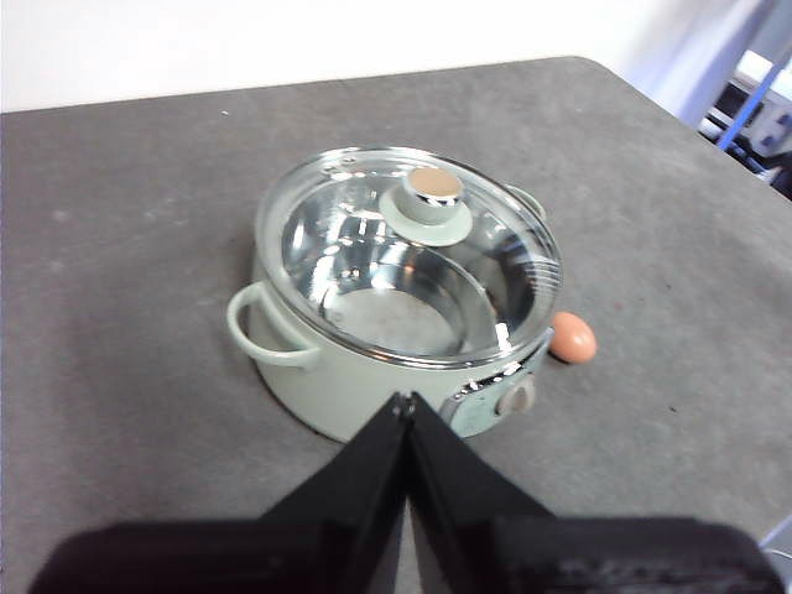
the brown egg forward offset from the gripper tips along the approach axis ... 38 cm
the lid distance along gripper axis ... 40 cm
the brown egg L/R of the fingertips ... right
